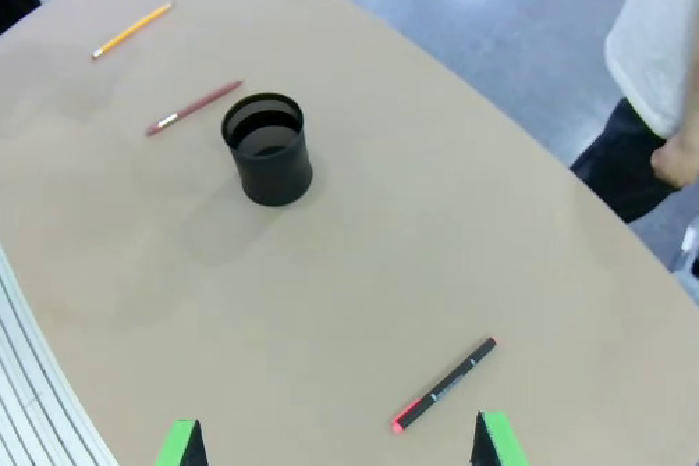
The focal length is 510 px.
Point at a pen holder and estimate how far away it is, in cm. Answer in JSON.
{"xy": [262, 127], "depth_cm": 52.4}
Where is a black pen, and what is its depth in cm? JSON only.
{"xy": [404, 419], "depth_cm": 46.3}
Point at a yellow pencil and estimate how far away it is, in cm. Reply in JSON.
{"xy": [159, 11], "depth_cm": 69.2}
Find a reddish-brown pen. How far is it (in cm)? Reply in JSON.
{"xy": [224, 91], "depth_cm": 62.0}
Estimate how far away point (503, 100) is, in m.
1.770
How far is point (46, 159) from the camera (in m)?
0.605
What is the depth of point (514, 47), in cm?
187.6
